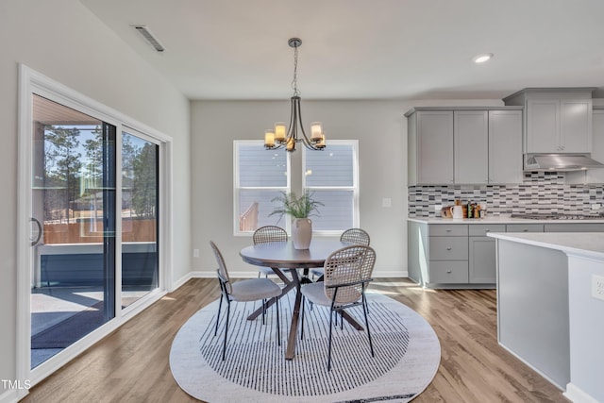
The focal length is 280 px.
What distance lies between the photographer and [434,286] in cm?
383

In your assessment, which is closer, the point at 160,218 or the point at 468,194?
the point at 160,218

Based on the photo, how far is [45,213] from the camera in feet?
6.42

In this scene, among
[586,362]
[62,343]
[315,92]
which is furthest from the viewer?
[315,92]

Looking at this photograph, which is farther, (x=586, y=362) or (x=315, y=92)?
(x=315, y=92)

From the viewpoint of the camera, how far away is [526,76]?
3.54 meters

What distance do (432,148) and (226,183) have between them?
122 inches

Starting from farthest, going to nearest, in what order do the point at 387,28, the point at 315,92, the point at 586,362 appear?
the point at 315,92
the point at 387,28
the point at 586,362

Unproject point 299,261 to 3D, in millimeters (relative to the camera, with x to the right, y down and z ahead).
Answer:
(-17, 442, 2064)

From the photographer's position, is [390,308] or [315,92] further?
[315,92]

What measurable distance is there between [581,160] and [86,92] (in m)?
5.83

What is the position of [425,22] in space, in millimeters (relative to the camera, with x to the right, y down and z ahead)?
(1050, -1529, 2406)

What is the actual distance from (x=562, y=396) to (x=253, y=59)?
144 inches

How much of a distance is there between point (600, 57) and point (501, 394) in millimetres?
3606

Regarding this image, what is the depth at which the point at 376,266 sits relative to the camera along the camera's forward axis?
433 cm

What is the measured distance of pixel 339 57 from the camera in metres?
2.98

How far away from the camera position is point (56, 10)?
1968mm

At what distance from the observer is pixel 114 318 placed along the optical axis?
2.63 m

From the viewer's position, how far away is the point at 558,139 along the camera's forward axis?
395 cm

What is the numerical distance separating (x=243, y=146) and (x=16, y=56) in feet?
9.26

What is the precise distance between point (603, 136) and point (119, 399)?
6.20 meters

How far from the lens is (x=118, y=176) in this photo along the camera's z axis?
2.68 m

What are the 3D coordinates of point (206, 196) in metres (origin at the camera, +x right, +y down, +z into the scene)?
(-1.48, -0.07, 4.35)
